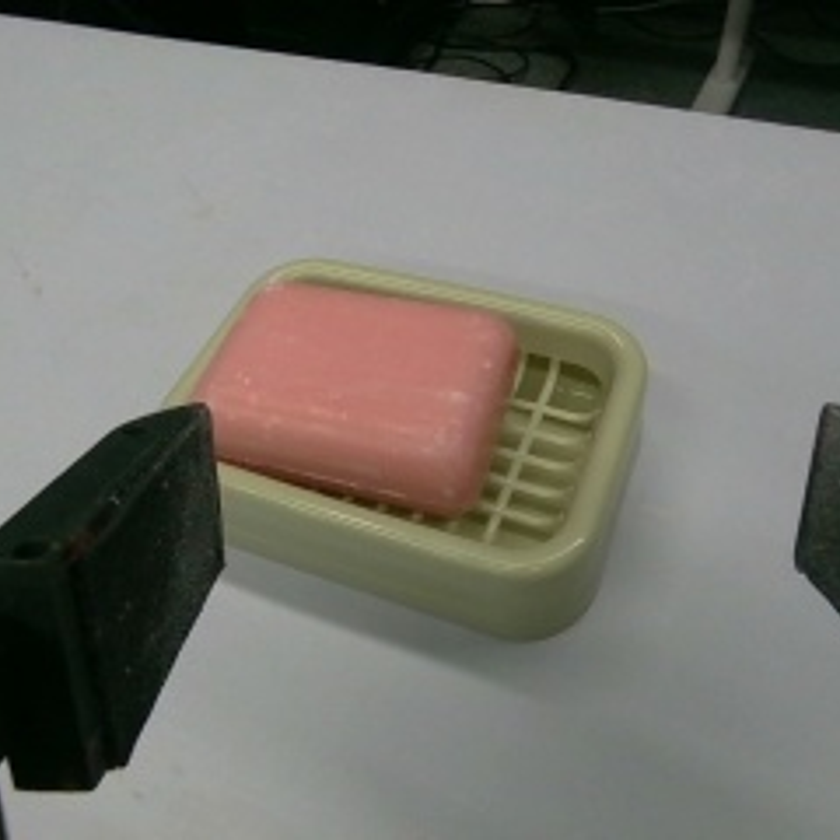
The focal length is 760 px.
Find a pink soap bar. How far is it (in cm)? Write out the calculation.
Location: (358, 379)
Edge pixels: (213, 356), (500, 423)
Apparent span = √((500 - 213)² + (423 - 356)²) = 295 px
Actual span ≈ 7.7 cm
Distance from the camera = focal length × actual span / apparent span = 760 × 7.7 / 295 = 19.8 cm
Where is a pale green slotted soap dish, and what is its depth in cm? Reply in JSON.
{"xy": [495, 568], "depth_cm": 17.0}
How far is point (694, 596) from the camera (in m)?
0.194
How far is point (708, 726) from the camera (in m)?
0.175
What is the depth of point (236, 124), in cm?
35.0
